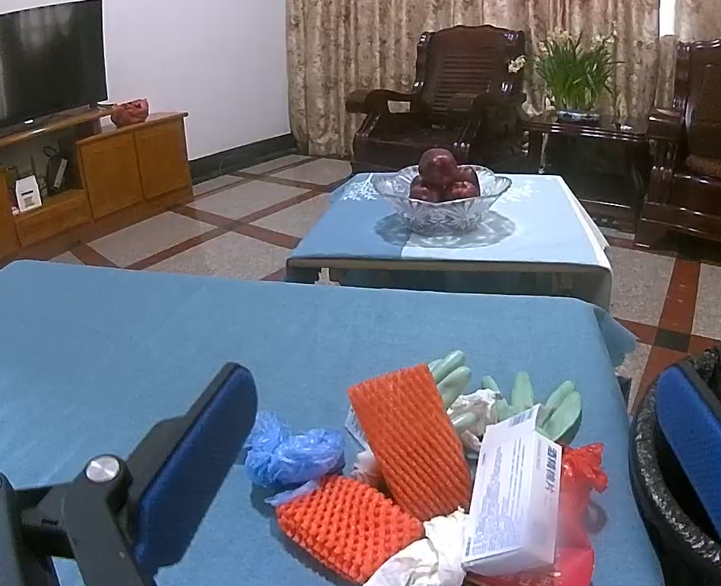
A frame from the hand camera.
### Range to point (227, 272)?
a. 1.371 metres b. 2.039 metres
b. 2.039 metres

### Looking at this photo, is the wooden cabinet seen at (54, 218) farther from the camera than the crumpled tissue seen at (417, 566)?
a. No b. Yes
b. Yes

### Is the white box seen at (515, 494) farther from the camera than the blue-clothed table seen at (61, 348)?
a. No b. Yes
a. No

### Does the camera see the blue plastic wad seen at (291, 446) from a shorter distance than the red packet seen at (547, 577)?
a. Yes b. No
b. No

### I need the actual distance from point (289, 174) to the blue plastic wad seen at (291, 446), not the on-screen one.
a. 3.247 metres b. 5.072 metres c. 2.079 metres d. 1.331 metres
a. 3.247 metres

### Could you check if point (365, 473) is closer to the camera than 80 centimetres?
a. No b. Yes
b. Yes

